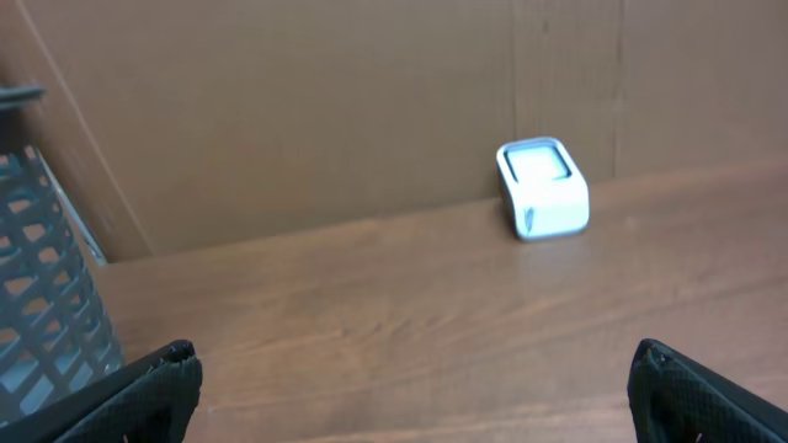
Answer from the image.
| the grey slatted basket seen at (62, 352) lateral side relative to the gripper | left |
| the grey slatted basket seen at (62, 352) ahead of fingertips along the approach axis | 148 mm |
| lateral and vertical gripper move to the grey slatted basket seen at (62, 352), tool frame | left by 245 mm, down by 142 mm |
